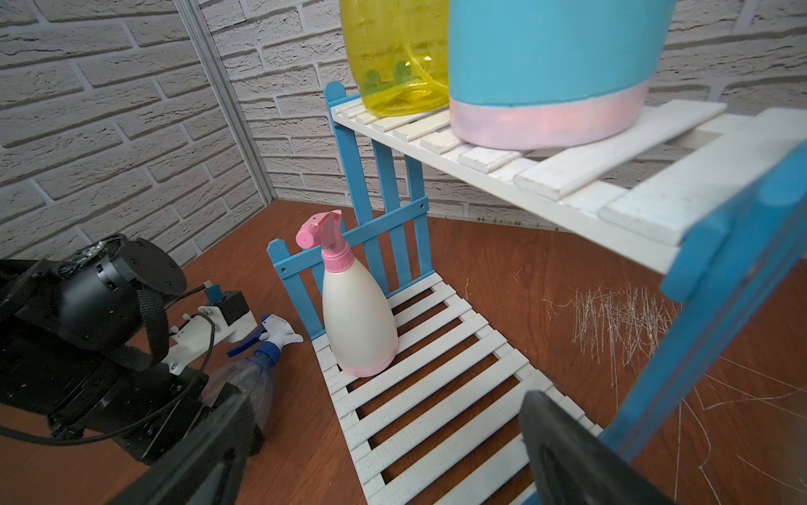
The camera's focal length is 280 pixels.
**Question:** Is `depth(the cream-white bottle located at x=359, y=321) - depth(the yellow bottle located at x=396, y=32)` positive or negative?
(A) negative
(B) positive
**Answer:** (B)

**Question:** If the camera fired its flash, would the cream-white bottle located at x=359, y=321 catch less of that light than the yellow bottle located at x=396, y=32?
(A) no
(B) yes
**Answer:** (B)

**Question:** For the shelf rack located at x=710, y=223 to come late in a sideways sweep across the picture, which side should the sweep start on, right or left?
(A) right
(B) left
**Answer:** (B)

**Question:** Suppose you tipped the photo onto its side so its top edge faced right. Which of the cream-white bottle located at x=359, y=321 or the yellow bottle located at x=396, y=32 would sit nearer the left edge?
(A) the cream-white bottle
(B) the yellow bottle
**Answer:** (A)

